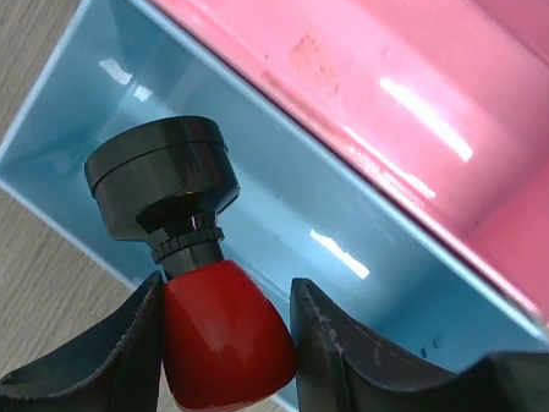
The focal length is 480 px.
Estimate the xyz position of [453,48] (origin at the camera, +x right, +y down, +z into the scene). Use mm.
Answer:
(69, -61, 192)

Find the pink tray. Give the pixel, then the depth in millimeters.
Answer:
(439, 172), 203 millimeters

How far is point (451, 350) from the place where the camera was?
0.171m

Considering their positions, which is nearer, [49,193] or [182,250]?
[182,250]

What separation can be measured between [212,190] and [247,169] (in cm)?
8.3

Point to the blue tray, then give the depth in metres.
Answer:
(274, 191), 0.210 metres

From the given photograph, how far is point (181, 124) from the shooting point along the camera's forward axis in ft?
0.419

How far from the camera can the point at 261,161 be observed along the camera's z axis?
20.8 cm

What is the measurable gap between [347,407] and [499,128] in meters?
0.164

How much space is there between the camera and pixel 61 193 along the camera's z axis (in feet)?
0.517

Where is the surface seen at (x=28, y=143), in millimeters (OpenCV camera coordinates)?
(-81, -21, 154)

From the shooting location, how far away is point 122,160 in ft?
0.399

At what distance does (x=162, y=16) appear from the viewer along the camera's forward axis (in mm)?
126

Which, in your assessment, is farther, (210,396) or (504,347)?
(504,347)

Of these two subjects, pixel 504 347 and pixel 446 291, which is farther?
pixel 446 291

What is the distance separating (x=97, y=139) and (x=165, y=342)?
0.120m

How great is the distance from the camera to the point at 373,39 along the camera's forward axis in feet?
0.634

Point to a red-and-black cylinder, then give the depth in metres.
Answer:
(219,344), 0.115 metres

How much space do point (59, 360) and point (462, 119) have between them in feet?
0.573

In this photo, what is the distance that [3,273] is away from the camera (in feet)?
0.763
